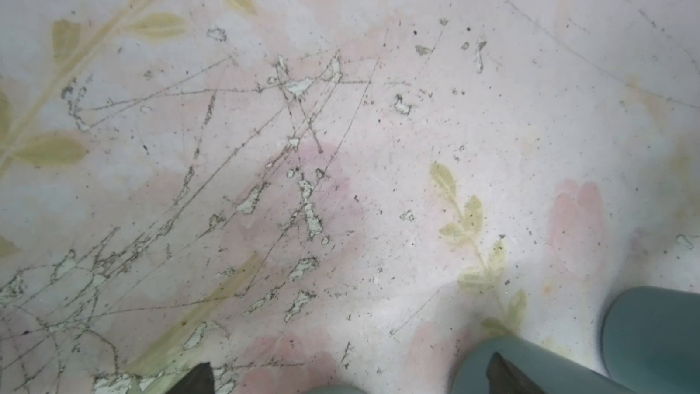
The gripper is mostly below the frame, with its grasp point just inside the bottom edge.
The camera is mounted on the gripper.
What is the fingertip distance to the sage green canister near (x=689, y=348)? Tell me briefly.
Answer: It's 19.6 centimetres.
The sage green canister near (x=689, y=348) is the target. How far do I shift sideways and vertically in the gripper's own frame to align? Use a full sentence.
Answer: Move the gripper 18.4 centimetres to the right and 4.6 centimetres down.
